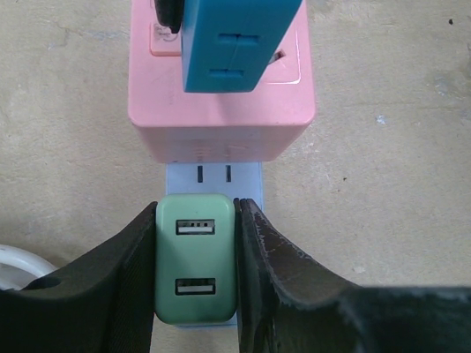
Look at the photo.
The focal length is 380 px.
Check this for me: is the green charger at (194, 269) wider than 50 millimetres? no
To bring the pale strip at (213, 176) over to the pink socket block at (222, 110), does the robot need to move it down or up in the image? up
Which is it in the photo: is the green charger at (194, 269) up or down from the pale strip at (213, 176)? down
